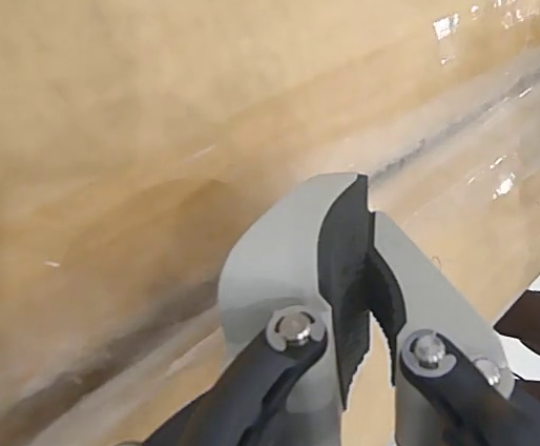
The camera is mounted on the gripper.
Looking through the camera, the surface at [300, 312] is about 8.6 centimetres away.
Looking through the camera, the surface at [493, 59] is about 18.5 centimetres away.
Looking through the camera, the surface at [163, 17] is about 11.9 centimetres away.
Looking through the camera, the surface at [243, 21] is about 12.9 centimetres away.
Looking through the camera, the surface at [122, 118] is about 11.8 centimetres away.
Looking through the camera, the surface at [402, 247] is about 11.3 centimetres away.
